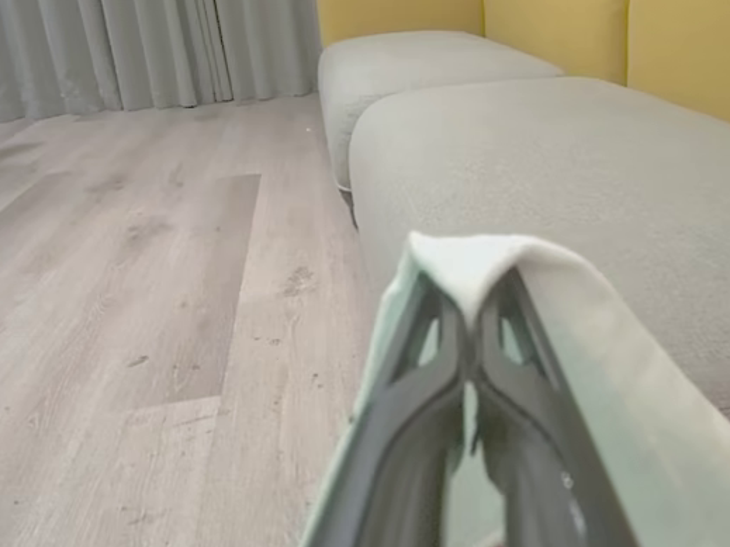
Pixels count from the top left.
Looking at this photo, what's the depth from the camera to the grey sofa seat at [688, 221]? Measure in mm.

579

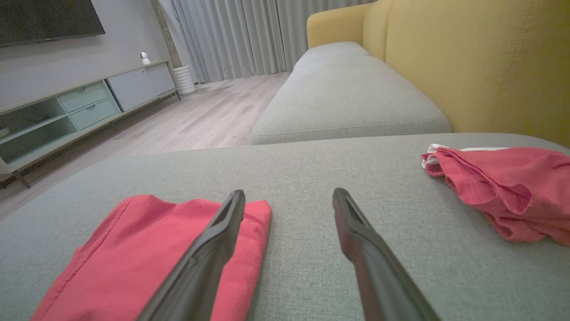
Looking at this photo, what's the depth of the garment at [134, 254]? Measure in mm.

216

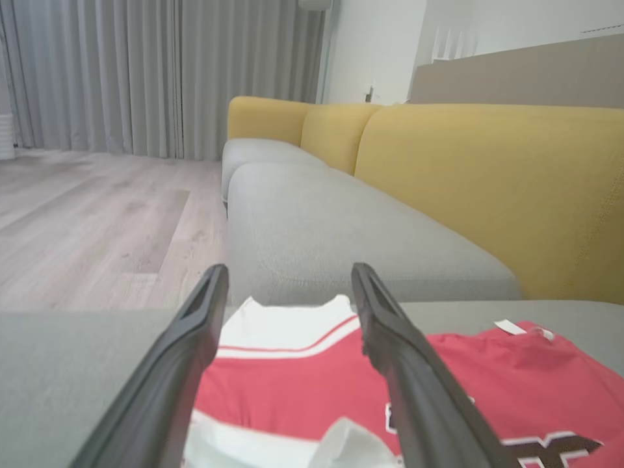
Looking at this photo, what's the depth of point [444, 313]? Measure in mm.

405

